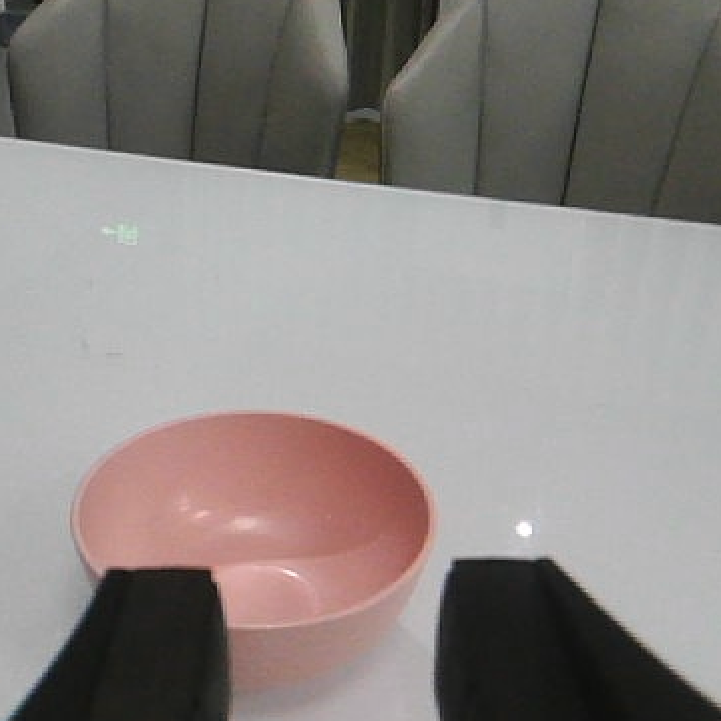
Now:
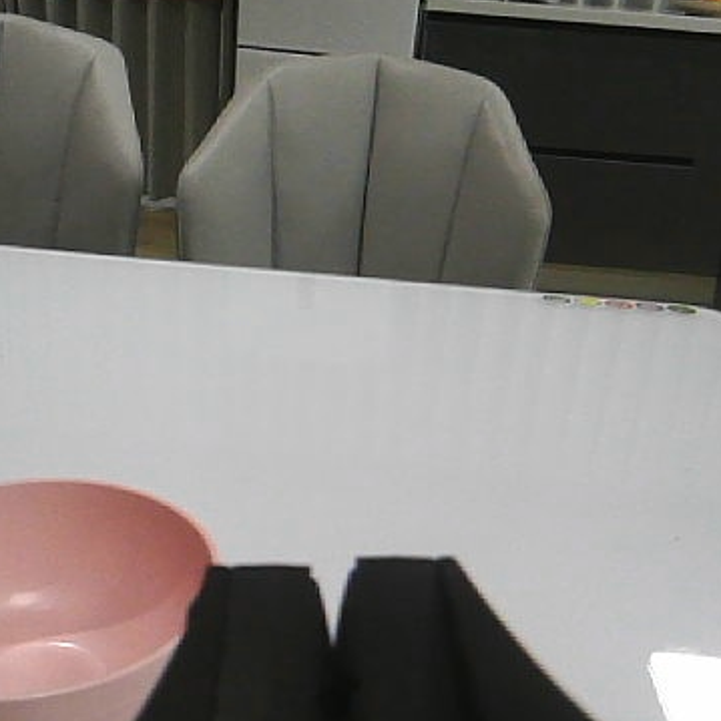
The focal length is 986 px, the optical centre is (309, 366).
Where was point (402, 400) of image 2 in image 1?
[617, 344]
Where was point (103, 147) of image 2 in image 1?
[310, 62]
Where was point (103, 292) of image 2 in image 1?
[310, 215]
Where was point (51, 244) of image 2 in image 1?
[254, 158]
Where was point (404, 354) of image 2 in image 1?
[620, 294]
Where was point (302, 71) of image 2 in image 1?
out of view
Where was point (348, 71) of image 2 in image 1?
out of view
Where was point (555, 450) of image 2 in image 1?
out of view
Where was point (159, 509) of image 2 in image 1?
[375, 449]
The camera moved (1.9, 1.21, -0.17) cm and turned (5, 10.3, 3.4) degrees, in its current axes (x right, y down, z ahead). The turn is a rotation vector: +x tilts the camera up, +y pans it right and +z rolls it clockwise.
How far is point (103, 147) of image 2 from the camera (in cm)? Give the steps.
Match in image 1: (310, 62)
Lens distortion: small
Corrected for the turn = (310, 62) rotated by (-5, -10.3, -3.4) degrees = (117, 155)
Parallax in x = 117 − 103 = 14 px
Pixels from centre = 117 − 309 = -192 px
Depth = (focal length × move right − pixels from centre × move ahead) ÷ parallax = (986 × 1.9 − (-192) × (-0.17)) ÷ 14 = (1873.4 − 32.64) ÷ 14 = 1840.76 ÷ 14 = 131.5 cm
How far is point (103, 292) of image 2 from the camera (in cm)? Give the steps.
Match in image 1: (310, 215)
Lens distortion: small
Corrected for the turn = (310, 215) rotated by (-5, -10.3, -3.4) degrees = (125, 306)
Parallax in x = 125 − 103 = 22 px
Pixels from centre = 125 − 309 = -184 px
Depth = (focal length × move right − pixels from centre × move ahead) ÷ parallax = (986 × 1.9 − (-184) × (-0.17)) ÷ 22 = (1873.4 − 31.28) ÷ 22 = 1842.12 ÷ 22 = 83.7 cm
